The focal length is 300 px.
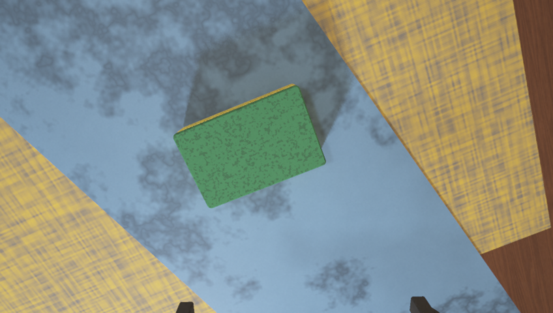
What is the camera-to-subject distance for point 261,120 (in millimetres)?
214

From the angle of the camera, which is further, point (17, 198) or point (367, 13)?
point (17, 198)

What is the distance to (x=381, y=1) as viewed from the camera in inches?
8.79

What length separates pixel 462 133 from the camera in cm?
25.5

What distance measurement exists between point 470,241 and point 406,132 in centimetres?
12.7

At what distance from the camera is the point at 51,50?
22.0cm

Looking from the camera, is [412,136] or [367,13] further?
[412,136]

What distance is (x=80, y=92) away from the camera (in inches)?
9.00

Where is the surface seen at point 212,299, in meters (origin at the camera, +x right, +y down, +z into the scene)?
(-0.060, 0.135, 0.286)

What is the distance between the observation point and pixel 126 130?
0.238 meters

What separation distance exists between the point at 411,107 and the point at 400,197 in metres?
0.078

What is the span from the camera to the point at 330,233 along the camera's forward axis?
27.3cm

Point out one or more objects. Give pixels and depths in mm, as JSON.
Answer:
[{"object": "sponge", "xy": [251, 146], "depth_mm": 219}]

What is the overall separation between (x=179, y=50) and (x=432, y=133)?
212 mm

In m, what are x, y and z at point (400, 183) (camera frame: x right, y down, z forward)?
(0.108, 0.023, 0.263)

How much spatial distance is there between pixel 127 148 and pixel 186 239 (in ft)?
0.304

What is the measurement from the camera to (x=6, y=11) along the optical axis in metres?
0.211

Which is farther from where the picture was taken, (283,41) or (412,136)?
(412,136)
